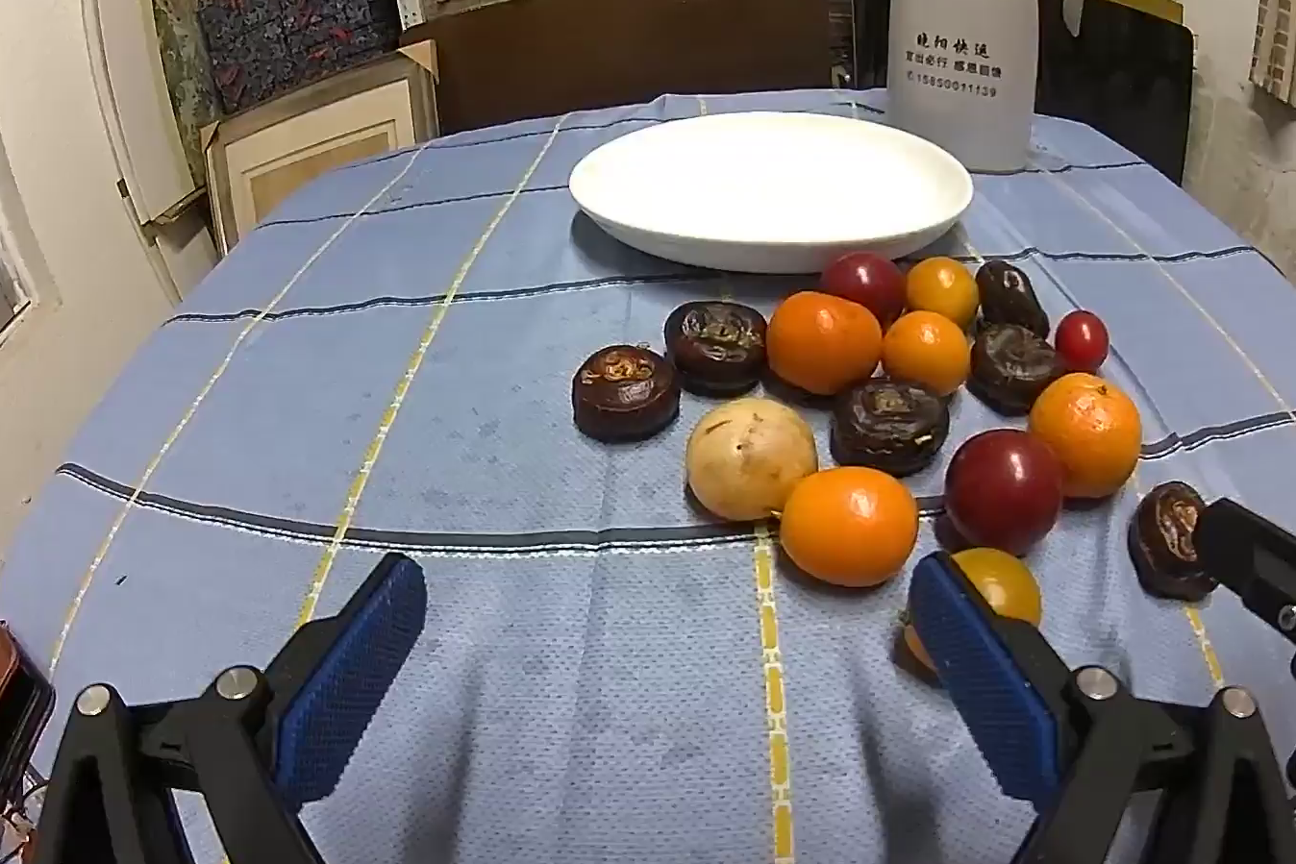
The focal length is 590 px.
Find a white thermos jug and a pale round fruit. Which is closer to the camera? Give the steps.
White thermos jug: pixel (964, 12), depth ~ 35.0 cm
Pale round fruit: pixel (750, 459), depth ~ 17.6 cm
Comparison: 17.6 < 35.0
Closer to the camera: pale round fruit
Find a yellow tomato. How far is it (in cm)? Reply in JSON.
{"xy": [998, 584], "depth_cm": 12.7}
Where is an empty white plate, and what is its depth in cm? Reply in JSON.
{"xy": [772, 195], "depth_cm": 38.5}
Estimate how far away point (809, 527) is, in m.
0.160
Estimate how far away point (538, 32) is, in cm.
102.7
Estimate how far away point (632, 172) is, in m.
0.405
